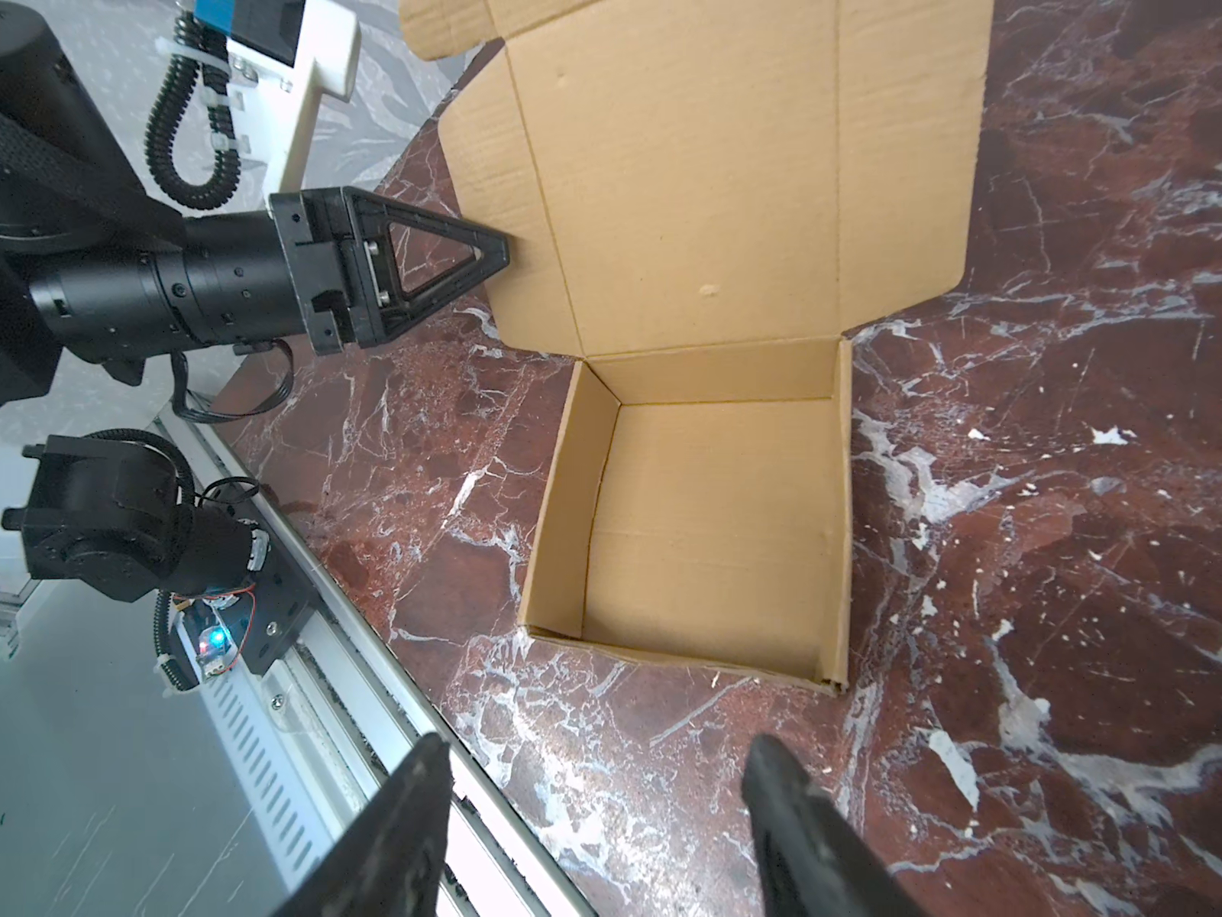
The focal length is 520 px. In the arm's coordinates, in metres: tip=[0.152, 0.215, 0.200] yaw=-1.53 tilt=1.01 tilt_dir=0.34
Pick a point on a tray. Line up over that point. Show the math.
Tray: at (560, 509)
Where the gripper would land: (753, 750)
Gap right in the picture ≈ -0.084 m
Gap up in the picture ≈ 0.118 m
Picture right, in the arm's axes = (cos(yaw), sin(yaw)) = (cos(-1.53), sin(-1.53)) = (0.041, -0.999)
Picture up, in the arm's axes = (-sin(yaw), cos(yaw)) = (0.999, 0.041)
Move = gap right · picture right + gap up · picture up = -0.084 · (0.041, -0.999) + 0.118 · (0.999, 0.041) = (0.114, 0.089) m
New position = tip + move = (0.152, 0.215) + (0.114, 0.089) = (0.266, 0.304) m
Length of the move = √(0.114² + 0.089²) = 0.145 m
Lined up before moving (within 0.02 m)? 0.145 ≥ 0.02, so no
